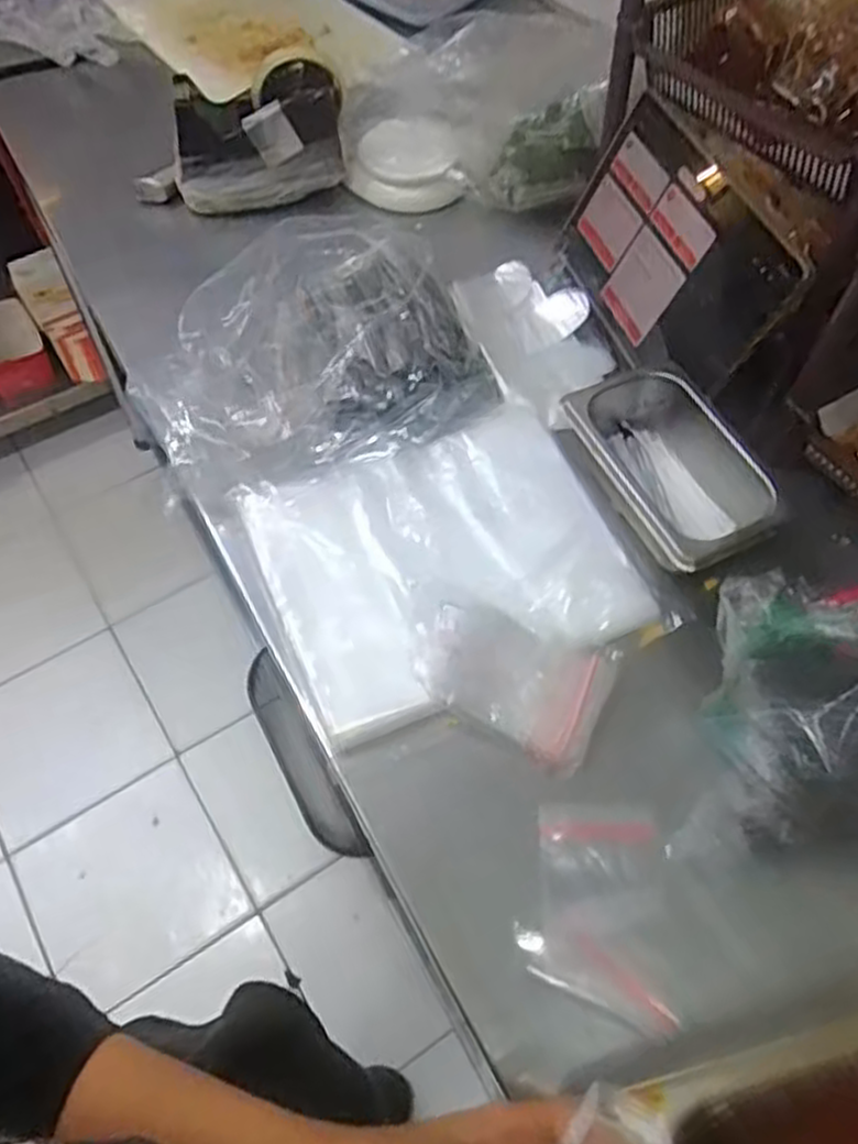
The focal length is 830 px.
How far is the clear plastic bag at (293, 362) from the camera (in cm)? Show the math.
Endpoints: (161, 440), (449, 288)
Actual size ≈ 26.6 cm
Size in the image = sqrt((449 - 161)^2 + (440 - 288)^2) = 326 px
Depth = focal length * actual size / size in the image = 830 * 26.6 / 326 = 67.7 cm
